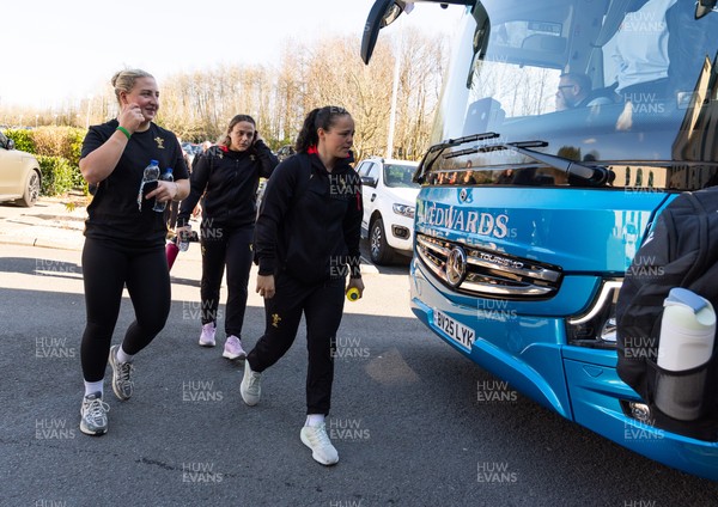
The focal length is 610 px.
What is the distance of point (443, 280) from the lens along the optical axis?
3.70 meters

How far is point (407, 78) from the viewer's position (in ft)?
100

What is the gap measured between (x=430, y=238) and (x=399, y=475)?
1.57 meters

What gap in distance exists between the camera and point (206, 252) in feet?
15.3

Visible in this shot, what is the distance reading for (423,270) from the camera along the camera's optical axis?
4102 millimetres

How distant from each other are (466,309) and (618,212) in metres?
1.14

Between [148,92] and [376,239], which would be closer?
[148,92]

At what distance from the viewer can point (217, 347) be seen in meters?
4.84

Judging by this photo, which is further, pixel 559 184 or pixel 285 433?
pixel 285 433

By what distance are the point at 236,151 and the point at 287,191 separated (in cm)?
164

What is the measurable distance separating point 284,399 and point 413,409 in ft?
2.69

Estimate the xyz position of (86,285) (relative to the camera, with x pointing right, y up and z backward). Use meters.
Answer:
(-1.41, -0.16, -3.15)

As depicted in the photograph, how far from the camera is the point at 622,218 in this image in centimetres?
251

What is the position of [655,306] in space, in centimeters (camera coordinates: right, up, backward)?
(78, -14, -160)

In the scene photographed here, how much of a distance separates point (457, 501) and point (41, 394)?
2.54 meters

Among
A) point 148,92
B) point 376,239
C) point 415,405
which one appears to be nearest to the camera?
point 148,92

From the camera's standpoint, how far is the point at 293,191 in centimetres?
314

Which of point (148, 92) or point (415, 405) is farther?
point (415, 405)

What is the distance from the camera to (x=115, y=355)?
3.65m

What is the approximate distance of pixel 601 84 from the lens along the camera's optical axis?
117 inches

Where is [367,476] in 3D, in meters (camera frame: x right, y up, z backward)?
(0.04, -1.09, -2.96)

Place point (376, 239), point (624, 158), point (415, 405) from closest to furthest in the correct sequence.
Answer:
point (624, 158) → point (415, 405) → point (376, 239)

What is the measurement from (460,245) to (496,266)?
39cm
